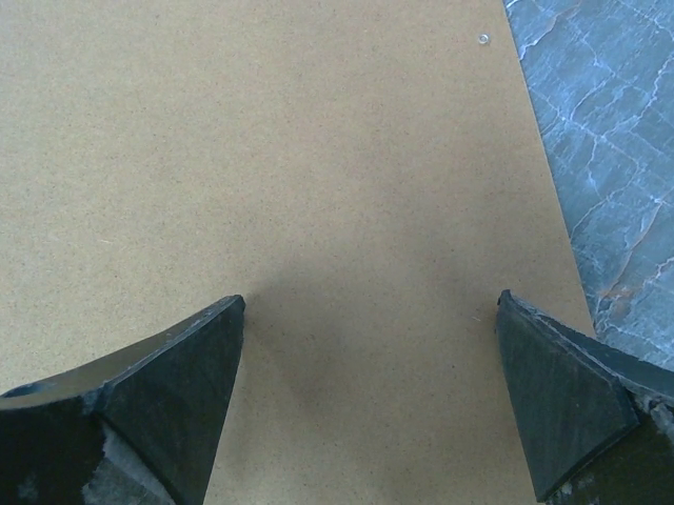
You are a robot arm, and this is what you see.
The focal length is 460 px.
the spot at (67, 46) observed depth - 195 mm
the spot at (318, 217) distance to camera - 167 mm
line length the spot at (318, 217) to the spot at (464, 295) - 59 mm
